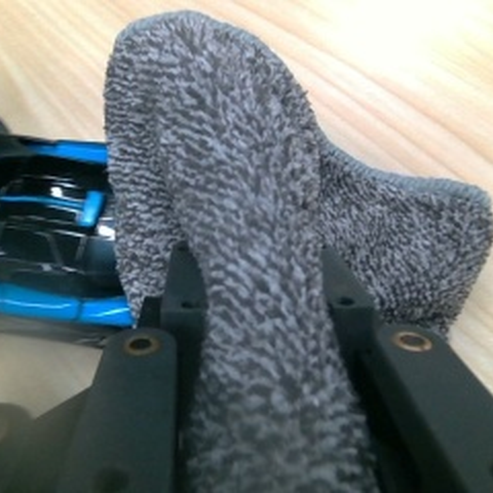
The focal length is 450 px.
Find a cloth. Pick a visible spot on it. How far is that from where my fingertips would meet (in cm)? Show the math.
Where the fingertips would meet: pixel (244, 272), depth: about 11.2 cm
Cloth: pixel (237, 206), depth: about 7.5 cm
Ahead = object depth - fingertip depth = 7.5 - 11.2 = -3.7 cm
Right of the fingertips: about -0.4 cm
Down from the fingertips: about -1.3 cm
Straight-line distance = sqrt(ahead^2 + right^2 + down^2) = sqrt((-3.7)^2 + (-0.4)^2 + (-1.3)^2) = 3.9 cm
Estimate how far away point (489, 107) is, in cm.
17.3
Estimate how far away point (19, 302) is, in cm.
12.7
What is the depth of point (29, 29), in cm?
21.8
